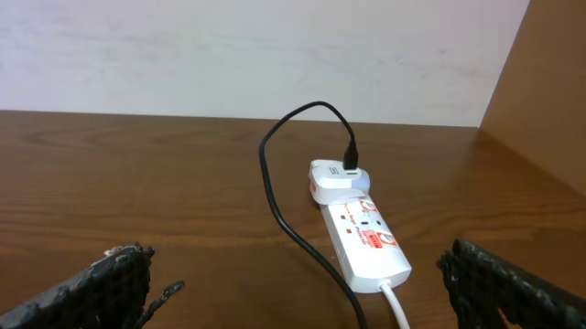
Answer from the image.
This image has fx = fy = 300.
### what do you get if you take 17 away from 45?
45 minus 17 is 28.

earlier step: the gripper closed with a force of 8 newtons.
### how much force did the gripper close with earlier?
8 newtons

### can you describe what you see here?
a white power strip with a black cable plugged in at its top sits on a dark brown wooden surface, with dark gripper fingers at the bottom corners.

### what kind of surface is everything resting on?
a dark brown wooden tabletop

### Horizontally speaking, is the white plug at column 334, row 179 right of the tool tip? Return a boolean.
True

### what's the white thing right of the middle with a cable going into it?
it's a white power strip with a white adapter at its top end.

